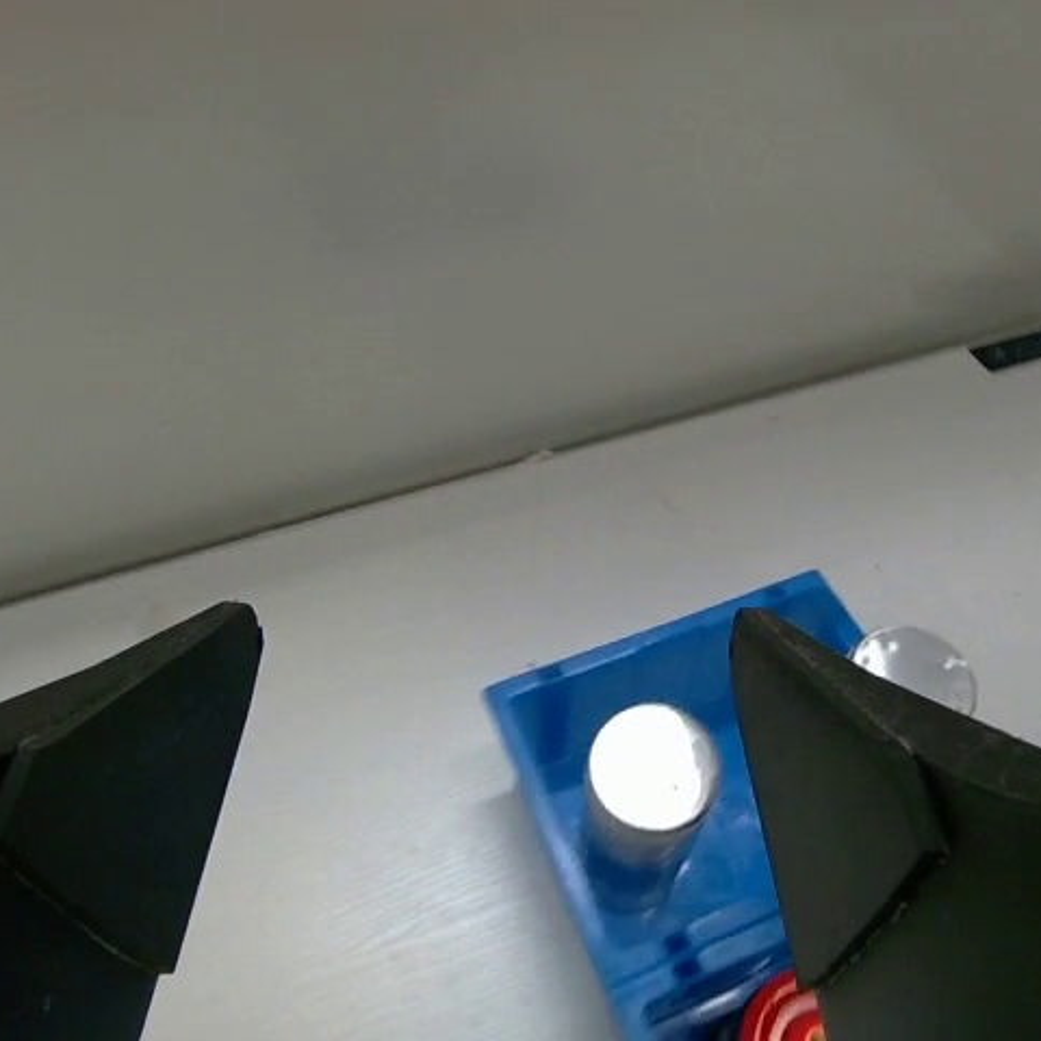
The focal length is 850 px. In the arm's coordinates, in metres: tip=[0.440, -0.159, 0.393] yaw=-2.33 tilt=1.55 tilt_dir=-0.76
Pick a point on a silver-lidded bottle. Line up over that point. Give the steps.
Silver-lidded bottle: at (653, 760)
Where the gripper would land: (499, 1002)
Offset right in the image ≈ 0.065 m
Offset up in the image ≈ 0.066 m
Image right, in the arm's axes = (cos(yaw), sin(yaw)) = (cos(-2.33), sin(-2.33)) = (-0.688, -0.725)
Image up, in the arm's axes = (-sin(yaw), cos(yaw)) = (0.725, -0.688)
Move = offset right × image right + offset up × image up = 0.065 × (-0.688, -0.725) + 0.066 × (0.725, -0.688) = (0.003, -0.093) m
Goal = tip + move = (0.440, -0.159) + (0.003, -0.093) = (0.443, -0.252) m
Length of the move = √(0.003² + (-0.093)²) = 0.093 m
Already lined up (within 0.02 m)? 0.093 ≥ 0.02, so no
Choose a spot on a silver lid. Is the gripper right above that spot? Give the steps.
Silver lid: at (909, 656)
Where the gripper would land: (499, 1002)
Offset right in the image ≈ 0.194 m
Offset up in the image ≈ 0.124 m
Image right, in the arm's axes = (cos(yaw), sin(yaw)) = (cos(-2.33), sin(-2.33)) = (-0.688, -0.725)
Image up, in the arm's axes = (-sin(yaw), cos(yaw)) = (0.725, -0.688)
Move = offset right × image right + offset up × image up = 0.194 × (-0.688, -0.725) + 0.124 × (0.725, -0.688) = (-0.044, -0.226) m
Goal = tip + move = (0.440, -0.159) + (-0.044, -0.226) = (0.396, -0.385) m
Length of the move = √((-0.044)² + (-0.226)²) = 0.230 m
Lined up (within 0.02 m)? 0.230 ≥ 0.02, so no
